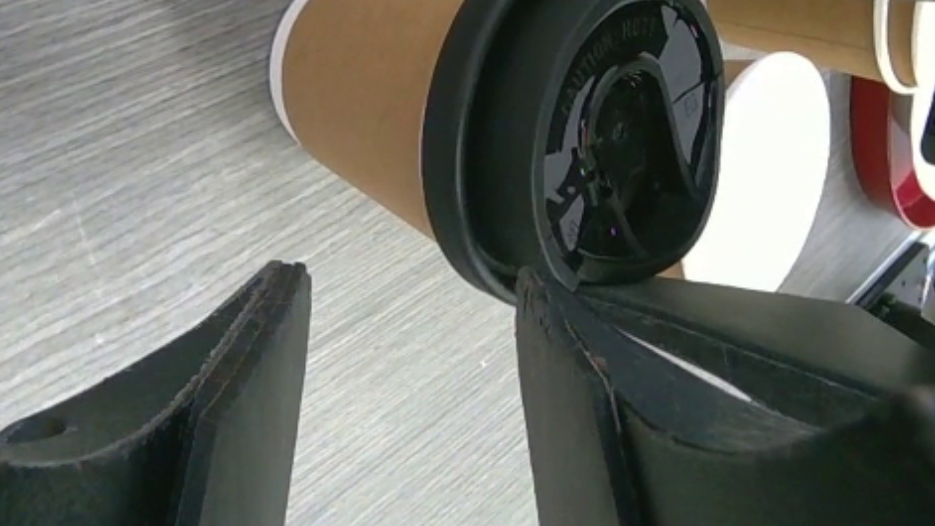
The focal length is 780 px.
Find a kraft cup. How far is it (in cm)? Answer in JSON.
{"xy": [431, 78], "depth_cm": 15.5}
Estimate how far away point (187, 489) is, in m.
0.072
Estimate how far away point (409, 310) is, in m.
0.291
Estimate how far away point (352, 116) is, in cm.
18.3
